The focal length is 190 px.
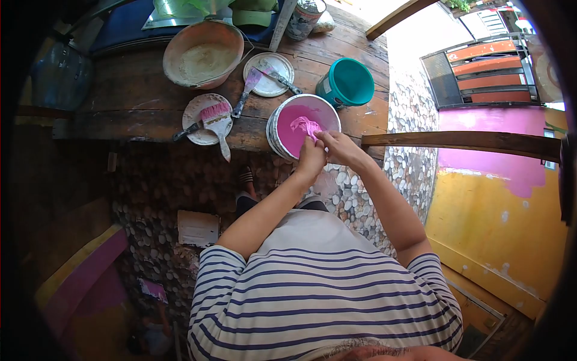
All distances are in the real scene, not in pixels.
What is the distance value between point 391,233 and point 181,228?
1408 millimetres

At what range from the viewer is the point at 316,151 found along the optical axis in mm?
385

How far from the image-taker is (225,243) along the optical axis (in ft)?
1.120

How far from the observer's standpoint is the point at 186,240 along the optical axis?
1.248 meters

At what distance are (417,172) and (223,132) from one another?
6.768 ft

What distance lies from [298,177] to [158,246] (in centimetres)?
161.4

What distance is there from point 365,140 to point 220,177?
1021mm

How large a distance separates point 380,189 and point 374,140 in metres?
0.342

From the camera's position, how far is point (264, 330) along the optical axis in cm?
16.2

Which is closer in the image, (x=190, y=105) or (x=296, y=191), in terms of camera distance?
(x=296, y=191)

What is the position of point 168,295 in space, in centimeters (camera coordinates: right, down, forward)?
(-135.2, 126.8, 137.7)

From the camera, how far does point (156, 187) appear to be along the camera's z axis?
1.149 m

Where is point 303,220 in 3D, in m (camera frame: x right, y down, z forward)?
(0.024, 0.092, 0.409)

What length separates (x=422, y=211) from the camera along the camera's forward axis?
6.262 feet

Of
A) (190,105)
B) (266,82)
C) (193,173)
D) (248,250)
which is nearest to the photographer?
(248,250)

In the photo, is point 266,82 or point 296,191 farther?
point 266,82

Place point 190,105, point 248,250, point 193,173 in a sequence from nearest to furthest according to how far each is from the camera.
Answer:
point 248,250, point 190,105, point 193,173

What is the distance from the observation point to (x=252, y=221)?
1.167ft

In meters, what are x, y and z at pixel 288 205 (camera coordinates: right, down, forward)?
(-0.008, 0.052, 0.379)

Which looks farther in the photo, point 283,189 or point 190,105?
point 190,105

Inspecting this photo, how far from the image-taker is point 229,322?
0.563 ft

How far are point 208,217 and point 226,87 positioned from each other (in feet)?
3.341

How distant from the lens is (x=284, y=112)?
0.568 meters
